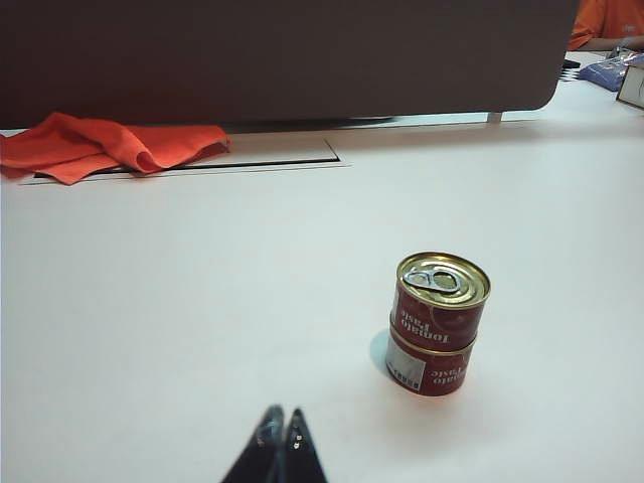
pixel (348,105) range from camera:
70.9 cm
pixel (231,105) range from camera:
67.0 cm
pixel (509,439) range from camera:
26.2 cm
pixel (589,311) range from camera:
36.4 cm
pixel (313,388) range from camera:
28.8 cm
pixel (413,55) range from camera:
68.7 cm
